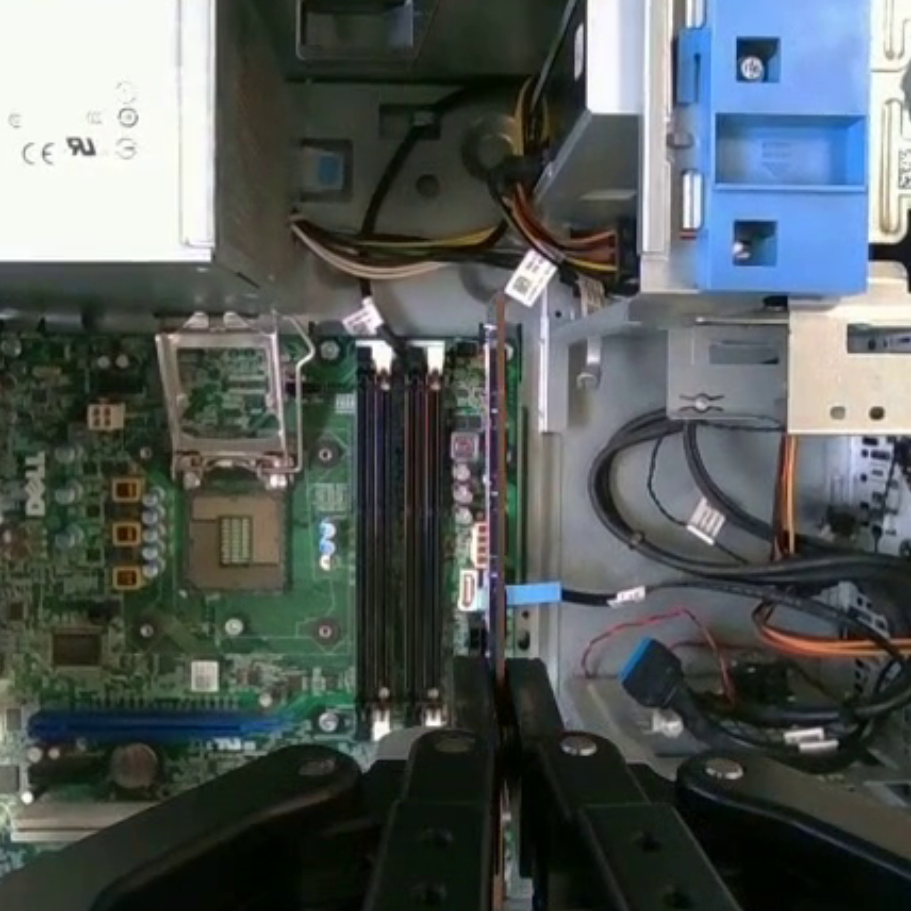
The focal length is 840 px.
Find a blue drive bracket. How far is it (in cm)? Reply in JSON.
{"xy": [771, 79], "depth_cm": 20.1}
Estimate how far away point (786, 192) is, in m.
0.198
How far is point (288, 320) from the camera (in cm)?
32.8
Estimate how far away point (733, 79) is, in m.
0.197
